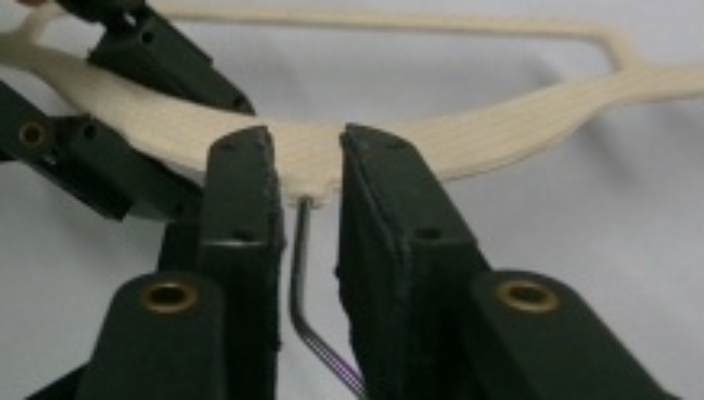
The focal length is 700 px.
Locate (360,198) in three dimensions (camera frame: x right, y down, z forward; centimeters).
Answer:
(0.1, 0.0, 9.5)

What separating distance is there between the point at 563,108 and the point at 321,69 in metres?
0.066

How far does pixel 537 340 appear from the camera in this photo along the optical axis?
0.221 feet

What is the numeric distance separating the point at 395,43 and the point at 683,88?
0.074 meters

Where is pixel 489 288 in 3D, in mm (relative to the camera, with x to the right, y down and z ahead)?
(13, 9, 75)

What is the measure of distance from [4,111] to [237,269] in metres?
0.074

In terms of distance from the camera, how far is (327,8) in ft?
0.687

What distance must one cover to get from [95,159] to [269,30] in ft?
0.284

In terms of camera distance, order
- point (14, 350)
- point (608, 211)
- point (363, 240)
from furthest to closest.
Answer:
point (608, 211) > point (14, 350) > point (363, 240)

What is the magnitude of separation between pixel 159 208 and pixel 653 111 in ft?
0.441

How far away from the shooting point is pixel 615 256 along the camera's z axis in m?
0.181

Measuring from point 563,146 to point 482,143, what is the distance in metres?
0.044

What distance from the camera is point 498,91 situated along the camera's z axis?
200 millimetres

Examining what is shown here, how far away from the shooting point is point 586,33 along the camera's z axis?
20.8 cm

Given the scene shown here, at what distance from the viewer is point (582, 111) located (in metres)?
0.176

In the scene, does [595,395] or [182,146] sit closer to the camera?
[595,395]

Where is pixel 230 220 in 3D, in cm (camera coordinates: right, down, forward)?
(-1.4, 0.2, 7.9)

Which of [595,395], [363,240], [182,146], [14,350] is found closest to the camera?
[595,395]

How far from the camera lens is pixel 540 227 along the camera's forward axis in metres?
0.183

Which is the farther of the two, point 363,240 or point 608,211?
point 608,211

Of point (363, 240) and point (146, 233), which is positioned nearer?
point (363, 240)

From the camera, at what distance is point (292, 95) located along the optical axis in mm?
196

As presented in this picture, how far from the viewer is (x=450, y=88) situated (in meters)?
0.199
